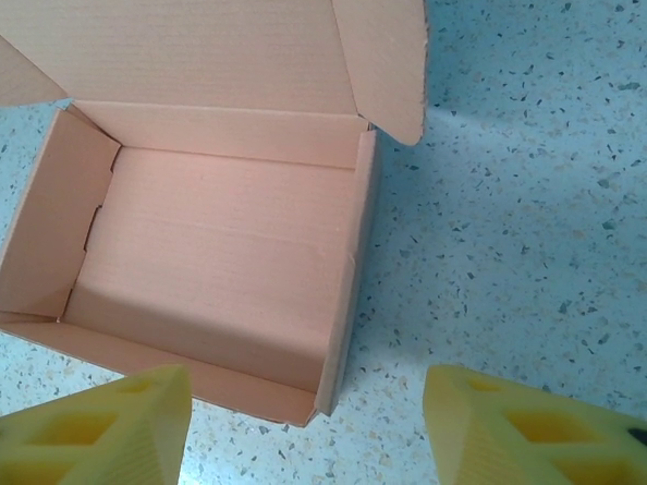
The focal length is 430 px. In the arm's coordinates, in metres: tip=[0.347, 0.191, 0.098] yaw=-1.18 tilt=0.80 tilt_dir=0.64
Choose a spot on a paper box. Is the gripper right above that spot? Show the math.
Paper box: pixel (211, 244)
Spot straight below the gripper: (343, 379)
Offset right in the picture ~ -0.067 m
Offset up in the picture ~ 0.060 m
Picture right, in the arm's axes = (cos(yaw), sin(yaw)) = (cos(-1.18), sin(-1.18)) = (0.381, -0.925)
Picture up, in the arm's axes = (-sin(yaw), cos(yaw)) = (0.925, 0.381)
Move = offset right * picture right + offset up * picture up = -0.067 * (0.381, -0.925) + 0.060 * (0.925, 0.381) = (0.030, 0.085) m
Goal = tip + move = (0.347, 0.191) + (0.030, 0.085) = (0.377, 0.276) m
Distance to move = sqrt(0.030**2 + 0.085**2) = 0.090 m
Lined up (within 0.02 m)? 0.090 >= 0.02, so no
